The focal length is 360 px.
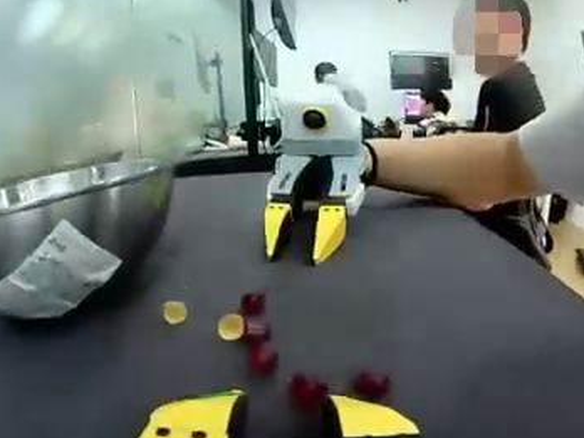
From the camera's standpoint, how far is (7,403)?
0.389 ft

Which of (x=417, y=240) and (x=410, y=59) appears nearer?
(x=417, y=240)

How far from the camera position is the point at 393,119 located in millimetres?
3642

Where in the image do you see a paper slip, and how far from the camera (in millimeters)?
(49, 276), 151 millimeters

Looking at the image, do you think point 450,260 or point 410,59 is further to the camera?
point 410,59

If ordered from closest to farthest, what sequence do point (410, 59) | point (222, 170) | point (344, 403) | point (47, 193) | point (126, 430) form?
point (344, 403), point (126, 430), point (47, 193), point (222, 170), point (410, 59)

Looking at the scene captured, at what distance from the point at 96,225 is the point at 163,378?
3.36 inches

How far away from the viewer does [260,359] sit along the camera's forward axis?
0.156m

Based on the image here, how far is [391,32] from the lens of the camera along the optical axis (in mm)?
3457

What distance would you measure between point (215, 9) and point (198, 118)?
0.883 m

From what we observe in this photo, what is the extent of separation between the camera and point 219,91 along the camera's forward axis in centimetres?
238.4

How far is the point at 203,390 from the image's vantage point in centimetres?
14.8

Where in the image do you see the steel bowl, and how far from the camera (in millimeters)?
[47, 220], 139 millimeters

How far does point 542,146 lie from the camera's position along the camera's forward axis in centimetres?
32.4

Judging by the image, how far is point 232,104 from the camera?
288.7cm

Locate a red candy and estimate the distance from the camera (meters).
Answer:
[307, 393], 0.135 meters

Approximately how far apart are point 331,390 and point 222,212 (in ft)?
1.177

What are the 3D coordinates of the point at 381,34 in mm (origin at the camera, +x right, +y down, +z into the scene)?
(1006, -2059, 3477)

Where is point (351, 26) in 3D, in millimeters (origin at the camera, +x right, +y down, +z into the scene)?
(674, -2146, 3487)

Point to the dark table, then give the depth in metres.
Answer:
(534,363), 0.147 metres

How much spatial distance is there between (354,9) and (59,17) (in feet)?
11.771
